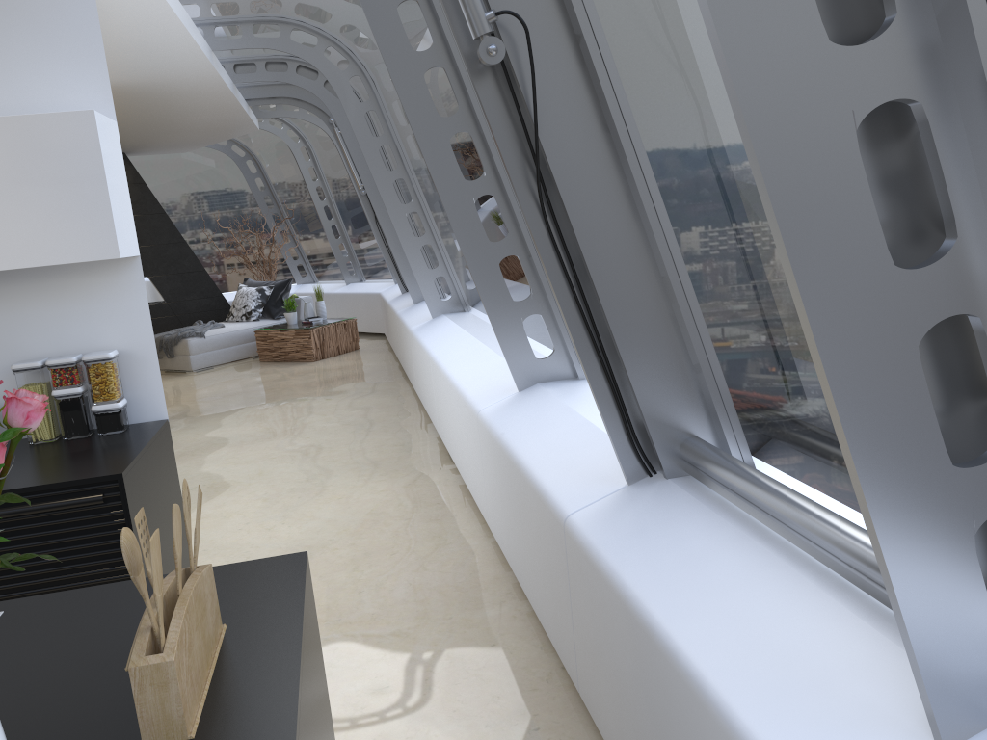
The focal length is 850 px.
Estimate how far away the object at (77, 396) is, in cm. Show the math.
Opposite edges: (17, 384), (118, 368)
Actual span ≈ 39.7 cm
Span in pixels = √((118 - 17)² + (384 - 368)²) = 102 px
Distance = focal length · actual span / span in pixels = 850 · 39.7 / 102 = 330.8 cm
